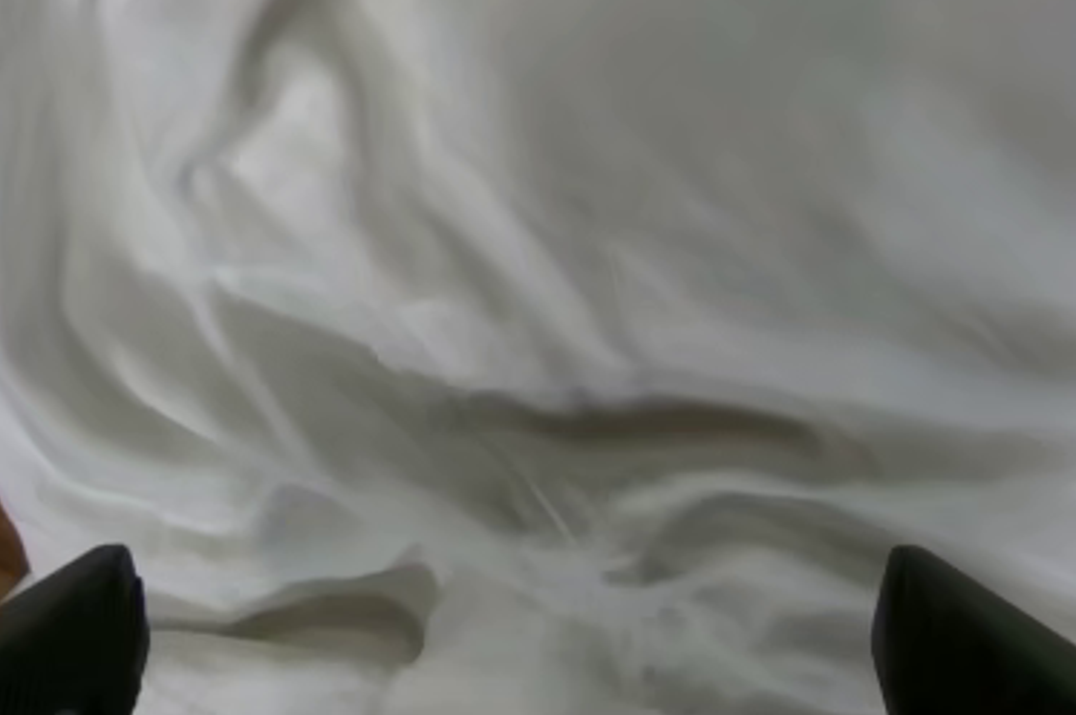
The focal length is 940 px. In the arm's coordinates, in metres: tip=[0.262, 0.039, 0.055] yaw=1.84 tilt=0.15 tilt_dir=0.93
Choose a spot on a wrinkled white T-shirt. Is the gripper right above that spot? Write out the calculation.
Wrinkled white T-shirt: at (673, 168)
Where the gripper would land: (477, 246)
Offset right in the image ≈ 0.031 m
Offset up in the image ≈ 0.012 m
Image right, in the arm's axes = (cos(yaw), sin(yaw)) = (cos(1.84), sin(1.84)) = (-0.266, 0.964)
Image up, in the arm's axes = (-sin(yaw), cos(yaw)) = (-0.964, -0.266)
Move = offset right * image right + offset up * image up = 0.031 * (-0.266, 0.964) + 0.012 * (-0.964, -0.266) = (-0.020, 0.027) m
Target = tip + move = (0.262, 0.039) + (-0.020, 0.027) = (0.242, 0.066) m
Distance to move = sqrt((-0.020)^2 + 0.027^2) = 0.034 m
Lined up (within 0.02 m)? 0.034 >= 0.02, so no
